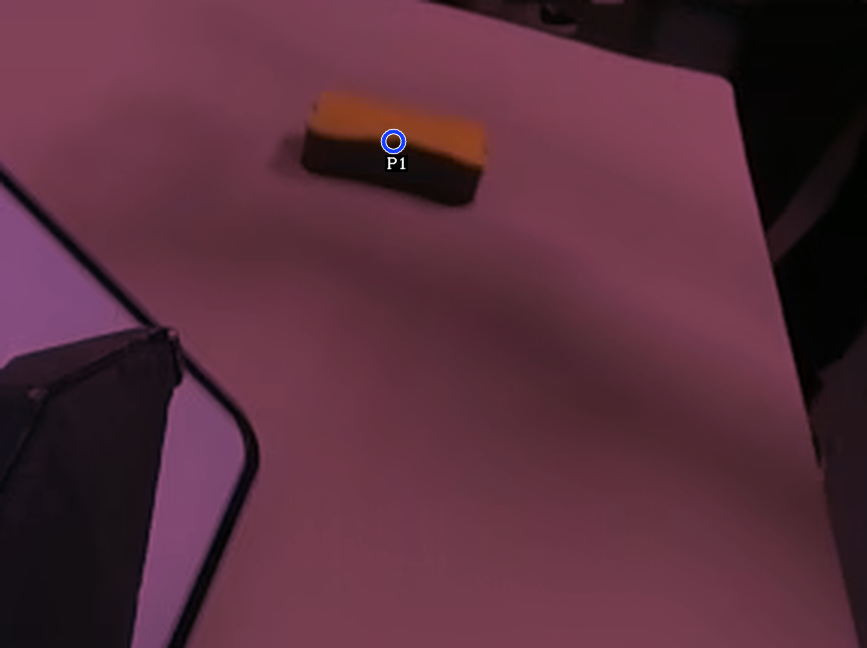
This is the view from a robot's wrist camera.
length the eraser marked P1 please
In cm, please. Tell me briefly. around 6.9 cm
